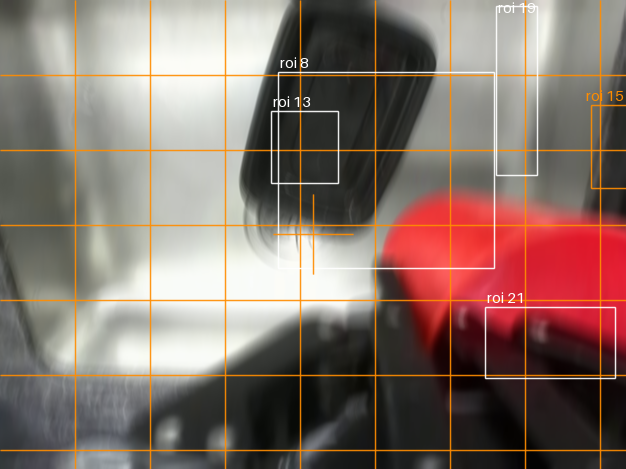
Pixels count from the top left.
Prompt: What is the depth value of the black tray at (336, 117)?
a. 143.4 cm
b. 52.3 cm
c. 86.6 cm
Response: b

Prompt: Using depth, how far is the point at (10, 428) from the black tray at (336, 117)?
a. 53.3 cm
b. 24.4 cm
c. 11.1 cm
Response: a

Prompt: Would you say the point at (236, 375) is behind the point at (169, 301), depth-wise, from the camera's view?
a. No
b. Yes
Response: a

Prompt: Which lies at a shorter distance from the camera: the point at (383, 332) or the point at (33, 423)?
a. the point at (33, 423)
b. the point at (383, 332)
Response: b

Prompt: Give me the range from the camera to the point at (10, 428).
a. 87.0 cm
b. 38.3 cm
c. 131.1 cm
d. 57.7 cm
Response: d

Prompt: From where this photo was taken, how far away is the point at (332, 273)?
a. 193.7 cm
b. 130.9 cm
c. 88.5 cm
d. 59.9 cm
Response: d

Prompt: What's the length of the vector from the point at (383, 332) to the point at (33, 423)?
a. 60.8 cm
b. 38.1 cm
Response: a

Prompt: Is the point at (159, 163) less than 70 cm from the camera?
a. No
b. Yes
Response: b

